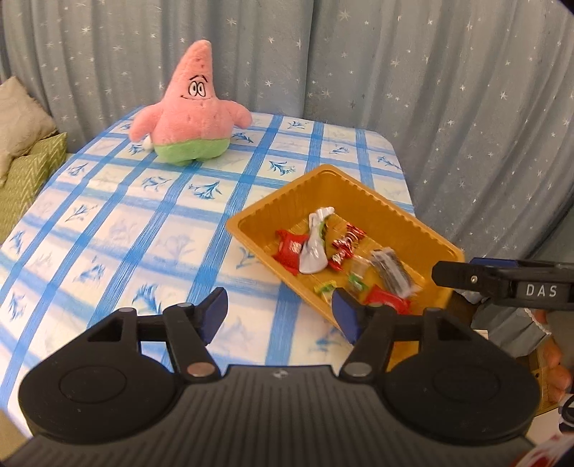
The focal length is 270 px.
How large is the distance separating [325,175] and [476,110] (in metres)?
0.664

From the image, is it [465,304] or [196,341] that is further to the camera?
[465,304]

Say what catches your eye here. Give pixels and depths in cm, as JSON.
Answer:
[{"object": "blue-checked tablecloth", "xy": [125, 215], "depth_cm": 40.8}, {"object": "dark striped packet", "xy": [391, 271], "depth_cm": 34.3}, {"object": "pink Patrick plush toy", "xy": [194, 111], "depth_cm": 42.8}, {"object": "golden plastic tray", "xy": [251, 218], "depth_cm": 34.6}, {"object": "white pouch", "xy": [312, 248], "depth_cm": 36.3}]

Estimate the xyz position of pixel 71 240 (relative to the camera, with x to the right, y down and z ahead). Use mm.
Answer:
(-359, 22, 358)

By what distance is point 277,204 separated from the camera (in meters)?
0.373

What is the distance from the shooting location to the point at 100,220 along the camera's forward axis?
0.395 metres

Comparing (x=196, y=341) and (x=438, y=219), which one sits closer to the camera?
(x=196, y=341)

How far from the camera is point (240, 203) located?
1.463 ft

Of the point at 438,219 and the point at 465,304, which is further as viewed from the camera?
the point at 465,304

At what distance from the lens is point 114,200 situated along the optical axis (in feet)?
1.412

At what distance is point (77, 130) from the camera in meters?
0.900

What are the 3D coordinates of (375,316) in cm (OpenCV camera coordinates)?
(3.4, 3.2, 8.9)

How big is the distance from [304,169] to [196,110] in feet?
0.790

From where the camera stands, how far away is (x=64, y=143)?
0.772 metres

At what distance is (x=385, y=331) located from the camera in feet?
0.256

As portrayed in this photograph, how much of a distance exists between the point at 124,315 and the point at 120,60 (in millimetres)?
962

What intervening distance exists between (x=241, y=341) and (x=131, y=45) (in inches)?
35.44

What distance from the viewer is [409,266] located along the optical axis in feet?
1.234
